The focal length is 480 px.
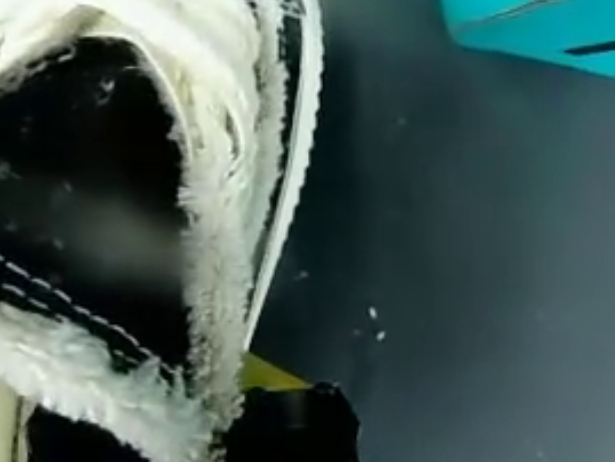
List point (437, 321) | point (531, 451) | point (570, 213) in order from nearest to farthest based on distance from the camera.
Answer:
point (437, 321) < point (570, 213) < point (531, 451)

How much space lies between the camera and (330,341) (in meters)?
0.19

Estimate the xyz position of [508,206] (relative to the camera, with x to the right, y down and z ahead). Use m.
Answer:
(0.095, -0.009, 0.213)

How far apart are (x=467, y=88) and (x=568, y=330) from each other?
5.99 inches

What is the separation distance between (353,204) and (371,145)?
24mm

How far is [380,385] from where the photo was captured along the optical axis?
8.09 inches

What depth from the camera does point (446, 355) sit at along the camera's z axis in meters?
0.21

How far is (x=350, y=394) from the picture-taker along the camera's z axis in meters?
0.20

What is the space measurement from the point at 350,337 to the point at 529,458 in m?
0.18

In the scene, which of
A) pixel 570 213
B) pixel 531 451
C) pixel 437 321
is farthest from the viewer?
pixel 531 451

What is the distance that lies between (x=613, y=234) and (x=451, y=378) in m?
0.13

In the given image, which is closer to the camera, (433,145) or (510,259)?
(433,145)

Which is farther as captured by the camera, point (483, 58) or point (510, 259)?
point (510, 259)

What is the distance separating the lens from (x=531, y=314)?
0.759 ft

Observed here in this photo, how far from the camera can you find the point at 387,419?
21.1 cm

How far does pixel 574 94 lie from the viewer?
22.0 cm

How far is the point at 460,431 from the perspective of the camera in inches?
9.06

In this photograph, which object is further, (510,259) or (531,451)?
(531,451)

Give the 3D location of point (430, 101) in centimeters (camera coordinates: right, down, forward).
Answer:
(5.2, -5.1, 19.0)

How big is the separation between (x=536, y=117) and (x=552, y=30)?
60mm

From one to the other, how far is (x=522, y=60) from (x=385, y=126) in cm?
8.6

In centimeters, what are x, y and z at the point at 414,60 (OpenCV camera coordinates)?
(4.6, -6.7, 18.5)

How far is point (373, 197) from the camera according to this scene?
18.9cm
